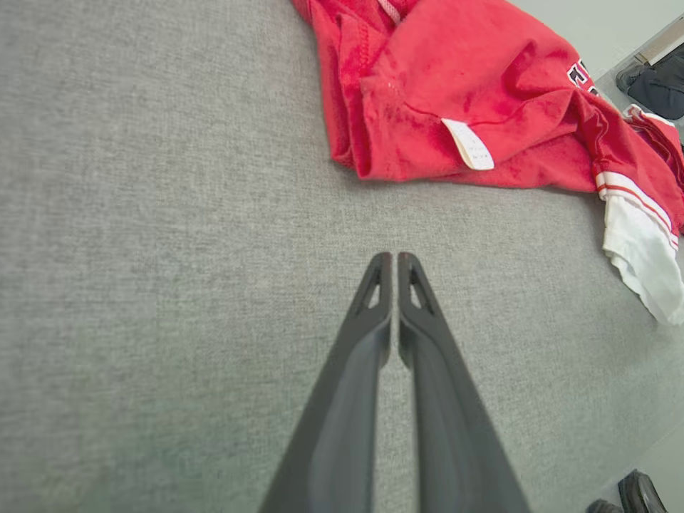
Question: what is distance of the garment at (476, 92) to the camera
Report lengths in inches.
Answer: 7.2 inches

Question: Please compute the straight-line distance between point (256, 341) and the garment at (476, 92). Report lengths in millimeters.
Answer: 171 millimeters

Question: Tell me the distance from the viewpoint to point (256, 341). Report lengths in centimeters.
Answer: 12.2 centimeters

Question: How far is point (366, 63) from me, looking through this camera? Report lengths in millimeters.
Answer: 154 millimeters

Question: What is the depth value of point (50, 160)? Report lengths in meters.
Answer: 0.112 meters

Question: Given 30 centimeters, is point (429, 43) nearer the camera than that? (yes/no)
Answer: yes

